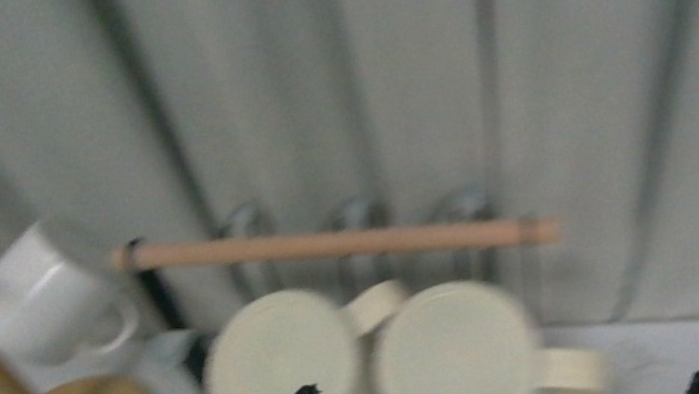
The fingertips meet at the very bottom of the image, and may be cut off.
Is the cup @ (465, 378) positioned less than 30 cm from the arm's fingertips? Reply YES or NO.
Answer: YES
